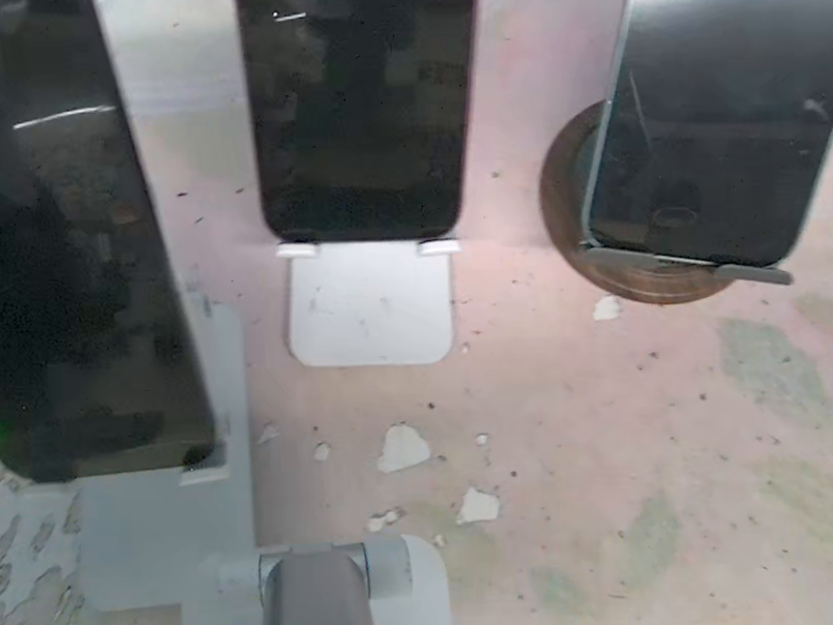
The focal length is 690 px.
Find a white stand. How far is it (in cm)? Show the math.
Pixel: (366, 290)
Edges: (290, 305), (450, 301)
Size in the image = √((450 − 290)² + (305 − 301)²) = 160 px
Physical size ≈ 6.5 cm
Depth = focal length × physical size ÷ size in the image = 690 × 6.5 ÷ 160 = 28.0 cm
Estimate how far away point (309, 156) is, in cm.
23.2
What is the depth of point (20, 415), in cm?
21.2
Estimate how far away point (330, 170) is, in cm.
23.4
